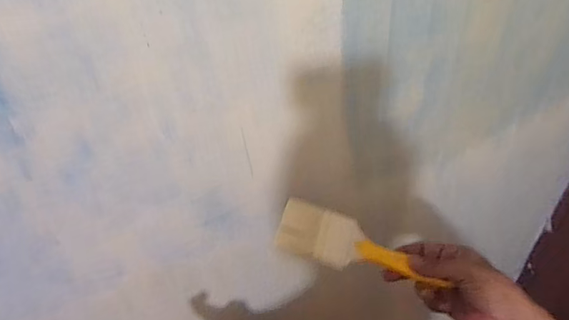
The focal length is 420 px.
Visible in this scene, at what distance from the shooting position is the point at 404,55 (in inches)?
22.35

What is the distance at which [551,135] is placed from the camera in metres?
0.893

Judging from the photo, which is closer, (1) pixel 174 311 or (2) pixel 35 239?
(2) pixel 35 239

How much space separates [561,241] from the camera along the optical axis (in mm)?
1169

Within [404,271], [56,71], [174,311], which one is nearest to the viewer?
[56,71]

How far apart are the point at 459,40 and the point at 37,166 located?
1.835 ft

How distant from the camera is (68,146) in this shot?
0.442 metres

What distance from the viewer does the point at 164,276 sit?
2.052ft

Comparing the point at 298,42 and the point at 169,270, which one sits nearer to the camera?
the point at 298,42

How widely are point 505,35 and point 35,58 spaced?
24.44 inches

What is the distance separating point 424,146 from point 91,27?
0.555 m

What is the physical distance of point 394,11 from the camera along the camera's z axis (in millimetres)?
521

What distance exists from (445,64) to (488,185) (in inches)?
15.77

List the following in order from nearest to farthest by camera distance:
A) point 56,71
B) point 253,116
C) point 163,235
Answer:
point 56,71
point 253,116
point 163,235

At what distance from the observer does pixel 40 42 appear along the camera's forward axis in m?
0.378

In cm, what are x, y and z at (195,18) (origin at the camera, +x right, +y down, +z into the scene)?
(-9.0, -14.3, 42.3)

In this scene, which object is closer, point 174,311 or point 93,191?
point 93,191

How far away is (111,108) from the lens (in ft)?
1.445

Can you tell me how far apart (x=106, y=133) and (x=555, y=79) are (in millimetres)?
770

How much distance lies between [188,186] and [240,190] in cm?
7.9

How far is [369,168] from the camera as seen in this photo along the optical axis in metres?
0.702

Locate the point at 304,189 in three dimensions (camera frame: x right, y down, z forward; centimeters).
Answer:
(3.1, 4.7, 66.1)

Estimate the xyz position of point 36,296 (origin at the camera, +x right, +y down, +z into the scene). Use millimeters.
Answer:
(-324, 179, 547)
